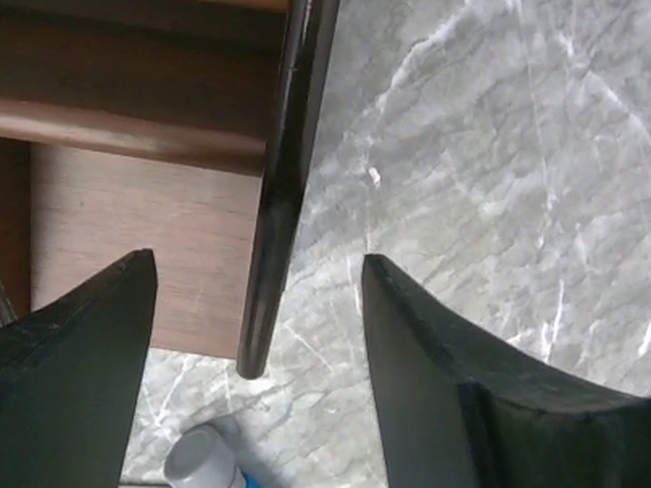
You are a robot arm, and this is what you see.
**farther from camera: point (479,206) or point (105,485)? Tell me briefly.**
I think point (479,206).

**What distance separates point (265,382) from the camera? Tell me briefly.**
Maybe 31.9 cm.

**Depth to point (118,68), please. Tell me briefly.**
Estimated at 14.9 cm.

**So how far is point (118,68) from point (479,206)? Tell me briefly.**
My estimate is 17.7 cm.

**Is the separation between point (24,198) and the camera under 9 cm?**
No.

**For the log: distance between point (489,272) and point (495,165)? Tell me briefly.**
Around 5.2 cm.

**From where this photo was taken, how far away is point (495,165)? Tell me briefly.**
Depth: 27.1 cm.

